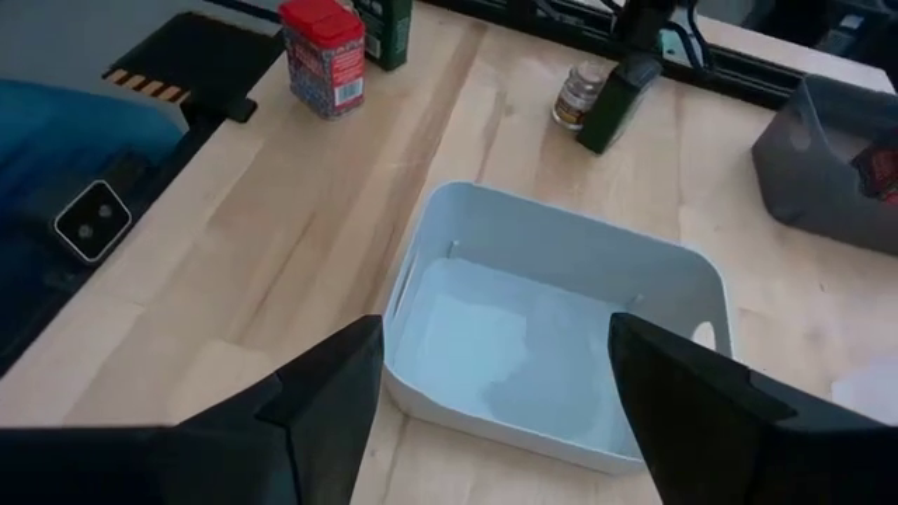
[request] How far is it, along the gripper's heading, from the fingertips to the red boxy spice seen at (x=323, y=28)? [cm]
[reply] roughly 29.8 cm
[request] Still short of the white bin seen at (x=522, y=271) after the jaws advance 35 cm straight ahead?
[reply] no
[request] Relative to the claw's center line in the wrist camera, how far up or down is the red boxy spice seen at (x=323, y=28)? [cm]
[reply] up by 9.8 cm
